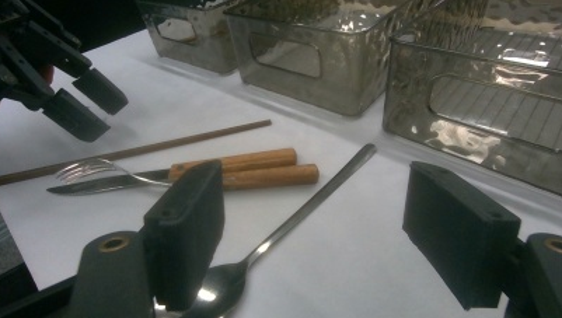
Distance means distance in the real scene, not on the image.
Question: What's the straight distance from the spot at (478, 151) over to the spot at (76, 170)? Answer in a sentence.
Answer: They're about 31.5cm apart.

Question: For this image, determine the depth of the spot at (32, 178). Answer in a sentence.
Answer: The camera is 26.5cm from the spot at (32, 178).

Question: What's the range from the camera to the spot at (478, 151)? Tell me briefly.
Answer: 20.0cm from the camera.

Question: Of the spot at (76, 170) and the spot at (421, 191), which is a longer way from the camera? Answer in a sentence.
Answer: The spot at (76, 170) sits farther back.

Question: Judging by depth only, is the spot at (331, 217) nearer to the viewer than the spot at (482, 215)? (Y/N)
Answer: N

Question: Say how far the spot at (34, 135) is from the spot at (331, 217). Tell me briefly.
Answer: Estimated: 31.9cm.

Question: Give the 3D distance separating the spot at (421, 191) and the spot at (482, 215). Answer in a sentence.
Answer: I'd say 2.4cm.

